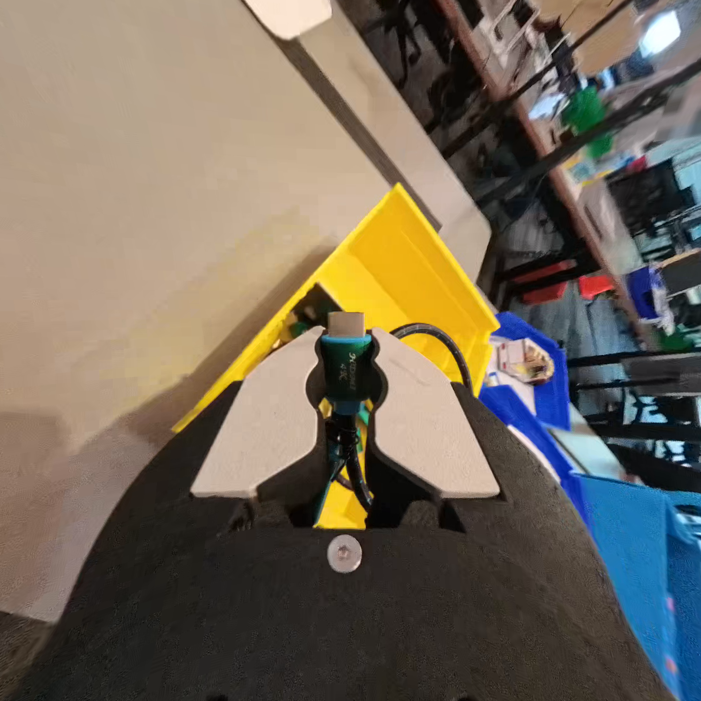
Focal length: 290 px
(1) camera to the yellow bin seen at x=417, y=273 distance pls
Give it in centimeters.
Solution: 36.4 cm from the camera.
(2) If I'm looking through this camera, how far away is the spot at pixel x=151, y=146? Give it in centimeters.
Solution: It's roughly 26.8 cm from the lens.
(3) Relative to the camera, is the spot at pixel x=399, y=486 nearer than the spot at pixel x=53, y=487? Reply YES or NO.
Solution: YES
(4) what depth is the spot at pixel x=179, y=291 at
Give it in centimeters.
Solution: 26.0 cm.
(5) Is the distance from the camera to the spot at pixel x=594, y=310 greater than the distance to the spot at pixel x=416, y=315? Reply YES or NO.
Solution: YES
